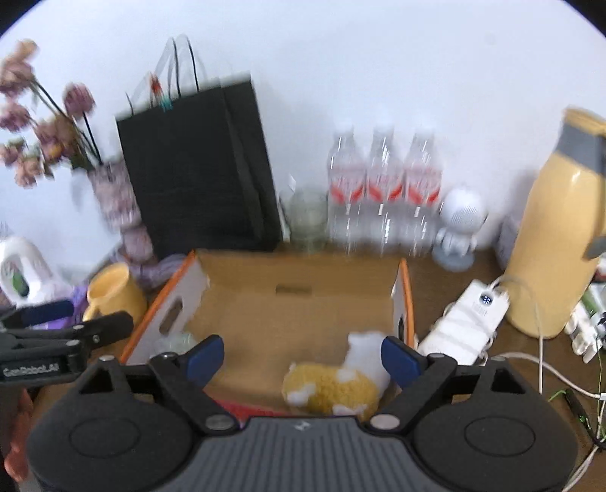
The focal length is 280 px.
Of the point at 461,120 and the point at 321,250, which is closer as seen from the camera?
the point at 461,120

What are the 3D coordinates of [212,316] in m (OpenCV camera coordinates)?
(-0.144, 0.069, 0.425)

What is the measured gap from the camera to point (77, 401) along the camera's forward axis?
50 mm

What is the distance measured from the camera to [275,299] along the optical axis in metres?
0.440

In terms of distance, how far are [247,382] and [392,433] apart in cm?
30.8

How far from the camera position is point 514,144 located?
1.131ft

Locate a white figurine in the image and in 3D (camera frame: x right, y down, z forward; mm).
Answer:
(460, 227), at (256, -73, 409)

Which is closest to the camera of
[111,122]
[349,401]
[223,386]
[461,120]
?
[349,401]

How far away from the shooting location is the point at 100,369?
7.1 cm

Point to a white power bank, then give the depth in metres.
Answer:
(470, 322), 0.311 metres

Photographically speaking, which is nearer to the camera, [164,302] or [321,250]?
[164,302]

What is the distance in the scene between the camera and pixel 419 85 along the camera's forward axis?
1.109 ft

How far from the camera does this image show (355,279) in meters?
0.407

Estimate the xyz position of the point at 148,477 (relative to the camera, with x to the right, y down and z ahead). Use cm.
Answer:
(-2.8, 3.7, 3.4)

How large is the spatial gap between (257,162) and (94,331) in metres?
0.380

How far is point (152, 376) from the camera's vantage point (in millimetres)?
77

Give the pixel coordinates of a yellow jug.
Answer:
[561, 242]

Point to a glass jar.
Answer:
[309,220]

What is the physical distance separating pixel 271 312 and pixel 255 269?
7.2cm

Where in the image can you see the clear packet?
[174, 343]

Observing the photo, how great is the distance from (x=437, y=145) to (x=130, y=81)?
2.013 ft

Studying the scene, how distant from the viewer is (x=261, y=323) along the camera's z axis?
1.336 ft
